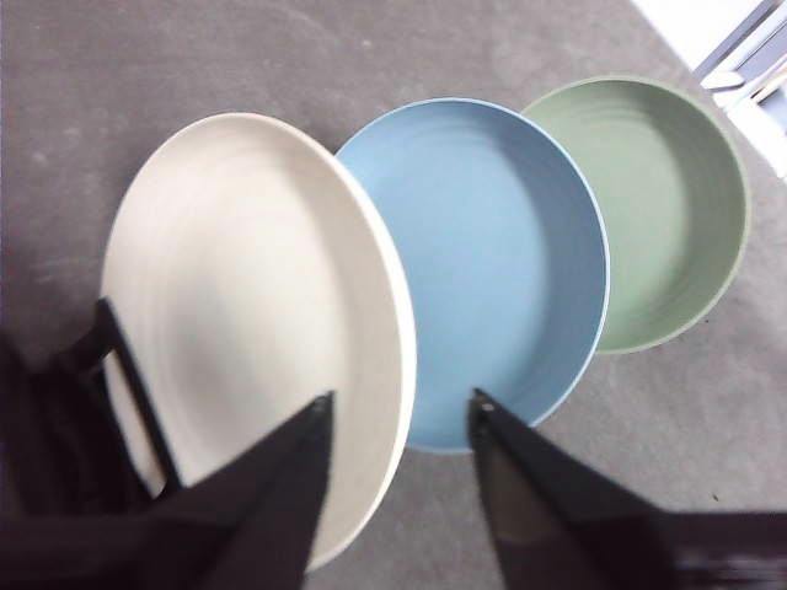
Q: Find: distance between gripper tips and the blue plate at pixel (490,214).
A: Around 8.4 inches to the blue plate at pixel (490,214).
